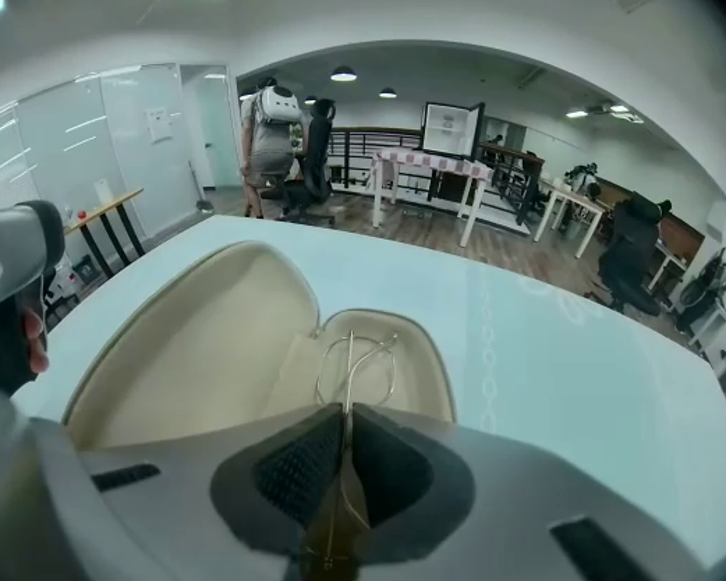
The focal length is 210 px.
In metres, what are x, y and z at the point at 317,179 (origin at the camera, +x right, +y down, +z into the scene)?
(-0.356, -0.900, 1.570)

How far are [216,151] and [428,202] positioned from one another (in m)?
3.871

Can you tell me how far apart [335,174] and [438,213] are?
1765 mm

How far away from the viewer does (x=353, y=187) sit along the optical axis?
3152 mm

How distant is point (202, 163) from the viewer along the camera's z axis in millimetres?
3175

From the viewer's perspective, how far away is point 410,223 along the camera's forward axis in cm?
226.5

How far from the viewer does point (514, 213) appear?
2.531 m

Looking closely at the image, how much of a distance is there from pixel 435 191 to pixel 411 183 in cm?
41.6

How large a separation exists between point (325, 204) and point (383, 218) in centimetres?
86.3

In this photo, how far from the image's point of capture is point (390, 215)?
243.5 cm

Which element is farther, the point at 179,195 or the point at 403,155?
the point at 179,195

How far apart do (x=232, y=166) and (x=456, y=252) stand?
4.092m

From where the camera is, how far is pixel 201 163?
10.383 ft

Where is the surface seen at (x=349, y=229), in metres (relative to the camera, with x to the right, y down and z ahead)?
(-0.135, -0.618, 2.080)

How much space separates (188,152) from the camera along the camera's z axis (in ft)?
7.326

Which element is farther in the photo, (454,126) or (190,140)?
(190,140)

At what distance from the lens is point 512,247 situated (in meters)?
2.046

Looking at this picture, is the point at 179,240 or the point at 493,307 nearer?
the point at 493,307

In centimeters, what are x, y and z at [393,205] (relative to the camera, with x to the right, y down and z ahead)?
(41.4, -113.1, 271.8)

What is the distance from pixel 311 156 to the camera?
144.8 centimetres

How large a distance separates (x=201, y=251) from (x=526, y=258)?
99.59 inches

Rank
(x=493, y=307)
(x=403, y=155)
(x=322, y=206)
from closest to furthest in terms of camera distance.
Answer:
(x=493, y=307) → (x=403, y=155) → (x=322, y=206)

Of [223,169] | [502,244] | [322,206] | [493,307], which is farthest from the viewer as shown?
[223,169]
